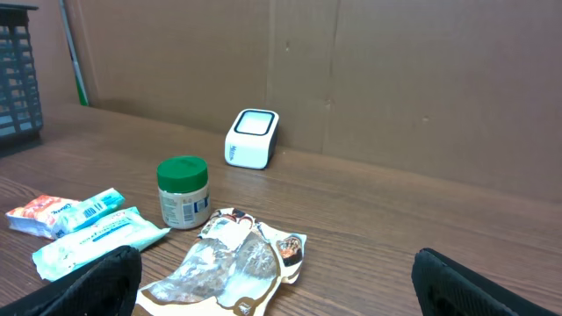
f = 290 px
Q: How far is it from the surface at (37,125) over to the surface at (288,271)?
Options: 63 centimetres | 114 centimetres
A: 63 centimetres
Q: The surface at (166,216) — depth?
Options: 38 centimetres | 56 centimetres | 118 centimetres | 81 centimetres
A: 38 centimetres
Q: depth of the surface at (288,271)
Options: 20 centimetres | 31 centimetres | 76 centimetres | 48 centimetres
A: 31 centimetres
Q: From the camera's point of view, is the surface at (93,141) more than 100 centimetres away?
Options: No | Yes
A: No
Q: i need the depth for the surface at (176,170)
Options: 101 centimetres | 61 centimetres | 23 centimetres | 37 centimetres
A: 37 centimetres
